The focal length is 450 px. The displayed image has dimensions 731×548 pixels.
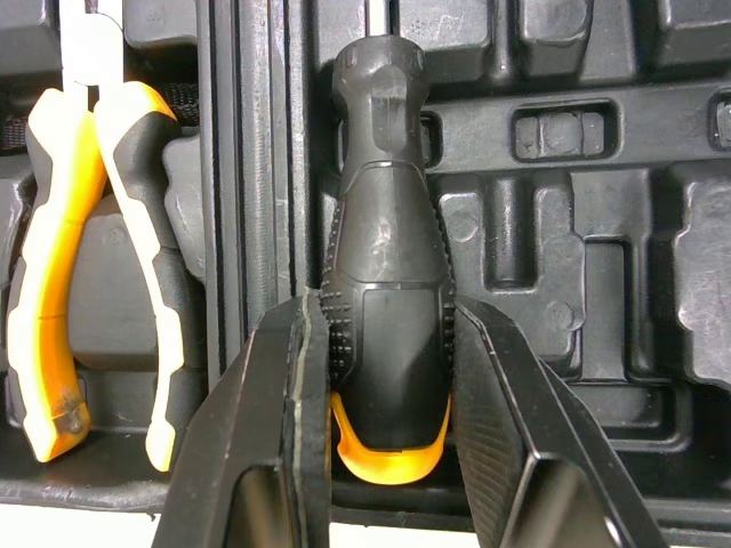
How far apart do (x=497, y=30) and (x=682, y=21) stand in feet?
0.123

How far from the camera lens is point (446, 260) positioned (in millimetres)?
92

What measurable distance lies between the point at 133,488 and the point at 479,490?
0.090 metres

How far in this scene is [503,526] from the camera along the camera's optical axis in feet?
0.208

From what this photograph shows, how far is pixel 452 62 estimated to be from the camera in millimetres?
104

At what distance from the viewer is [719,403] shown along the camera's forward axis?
0.100m

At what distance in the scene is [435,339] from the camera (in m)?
0.085

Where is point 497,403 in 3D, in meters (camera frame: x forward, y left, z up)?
(0.065, -0.019, -0.019)

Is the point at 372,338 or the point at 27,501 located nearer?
the point at 372,338

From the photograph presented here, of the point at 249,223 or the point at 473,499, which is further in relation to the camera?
the point at 249,223

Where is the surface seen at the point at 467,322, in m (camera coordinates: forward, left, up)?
(0.082, -0.019, -0.009)

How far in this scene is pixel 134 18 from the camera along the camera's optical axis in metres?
0.110

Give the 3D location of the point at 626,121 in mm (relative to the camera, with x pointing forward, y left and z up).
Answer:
(107, -63, 37)

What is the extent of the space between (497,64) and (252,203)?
66 mm

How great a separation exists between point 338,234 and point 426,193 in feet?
0.067

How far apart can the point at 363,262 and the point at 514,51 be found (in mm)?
63

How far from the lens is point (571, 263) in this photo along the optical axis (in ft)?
0.340

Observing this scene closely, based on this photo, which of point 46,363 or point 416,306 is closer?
point 416,306

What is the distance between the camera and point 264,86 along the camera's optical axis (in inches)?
4.08

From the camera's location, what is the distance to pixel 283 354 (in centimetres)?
7.1

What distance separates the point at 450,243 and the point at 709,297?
5.5 centimetres
